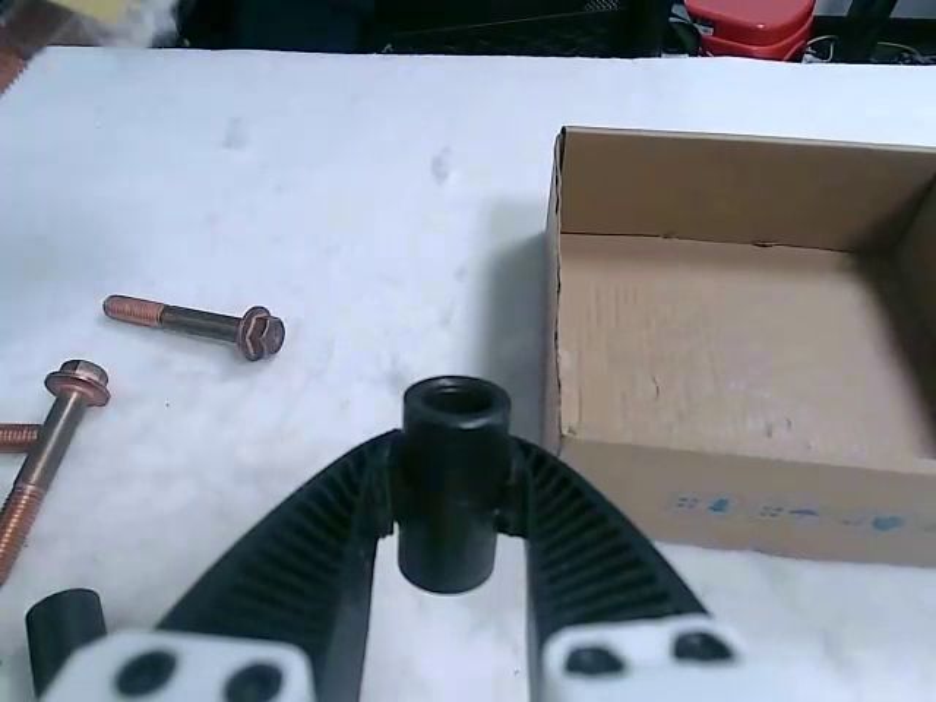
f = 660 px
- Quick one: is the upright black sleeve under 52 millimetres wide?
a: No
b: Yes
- b
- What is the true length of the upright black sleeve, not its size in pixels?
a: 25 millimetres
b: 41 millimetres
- b
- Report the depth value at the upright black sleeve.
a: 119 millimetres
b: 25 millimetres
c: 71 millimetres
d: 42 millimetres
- a
